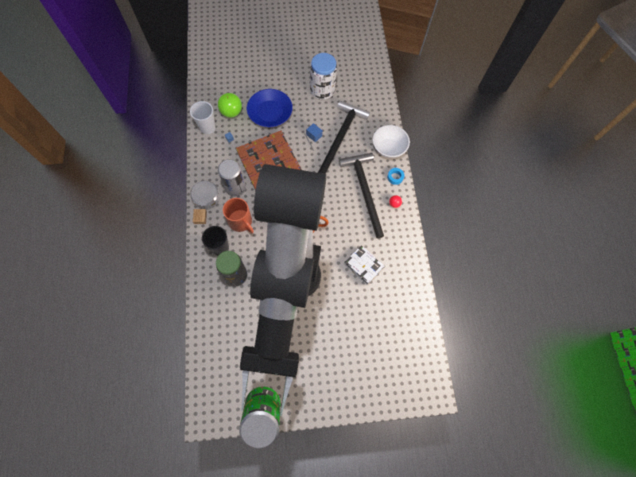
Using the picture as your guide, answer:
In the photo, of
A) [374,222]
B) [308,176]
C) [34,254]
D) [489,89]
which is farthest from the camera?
[489,89]

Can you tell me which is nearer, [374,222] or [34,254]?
[374,222]

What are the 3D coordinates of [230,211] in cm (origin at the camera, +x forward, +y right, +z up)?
(131.7, -26.5, 8.4)

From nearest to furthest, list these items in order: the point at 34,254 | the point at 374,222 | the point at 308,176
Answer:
the point at 308,176, the point at 374,222, the point at 34,254

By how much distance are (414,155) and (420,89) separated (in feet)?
1.378

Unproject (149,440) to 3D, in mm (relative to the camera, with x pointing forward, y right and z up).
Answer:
(1732, -674, -808)

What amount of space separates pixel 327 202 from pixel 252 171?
25.7 cm

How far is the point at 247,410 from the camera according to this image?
819mm

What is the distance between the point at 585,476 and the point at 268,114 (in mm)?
1861

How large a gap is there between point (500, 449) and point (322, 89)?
1.563m

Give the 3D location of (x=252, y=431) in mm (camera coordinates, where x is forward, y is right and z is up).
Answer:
(801, -122, -357)

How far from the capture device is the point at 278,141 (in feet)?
4.630

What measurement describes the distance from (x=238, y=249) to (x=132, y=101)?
57.31 inches

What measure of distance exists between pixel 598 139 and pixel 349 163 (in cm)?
164.8

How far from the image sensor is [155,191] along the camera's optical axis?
2.112m

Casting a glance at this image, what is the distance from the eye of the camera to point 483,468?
1723 millimetres

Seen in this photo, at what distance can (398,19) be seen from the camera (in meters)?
2.514

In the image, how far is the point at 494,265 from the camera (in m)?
2.019

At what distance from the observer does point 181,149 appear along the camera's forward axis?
2199 millimetres

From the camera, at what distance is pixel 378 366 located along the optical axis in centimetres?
119.0

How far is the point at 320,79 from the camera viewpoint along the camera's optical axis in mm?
1395

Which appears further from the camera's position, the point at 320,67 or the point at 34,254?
the point at 34,254
